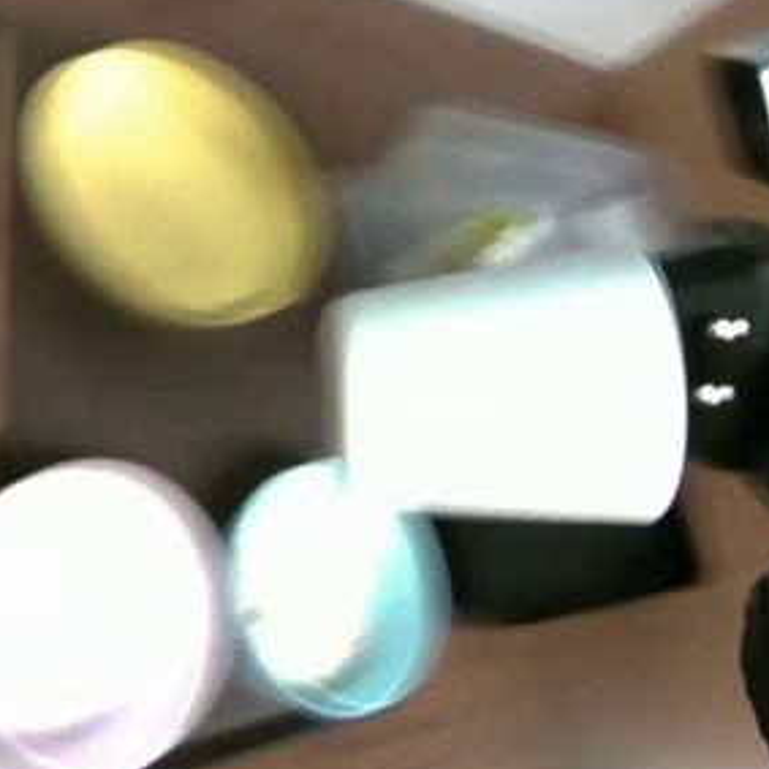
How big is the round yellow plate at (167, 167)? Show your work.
True span: about 18.3 cm
Opposite edges: (104, 49), (240, 321)
Apparent span = sqrt((240 - 104)^2 + (321 - 49)^2) = 304 px
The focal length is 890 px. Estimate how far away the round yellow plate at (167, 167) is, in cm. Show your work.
Depth = focal length * true span / apparent span = 890 * 18.3 / 304 = 53.6 cm
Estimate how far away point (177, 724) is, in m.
0.368
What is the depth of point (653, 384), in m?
0.219
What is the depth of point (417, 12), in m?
0.847
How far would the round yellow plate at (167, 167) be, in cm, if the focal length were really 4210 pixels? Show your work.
Depth = focal length * true span / apparent span = 4210 * 18.3 / 304 = 253.4 cm
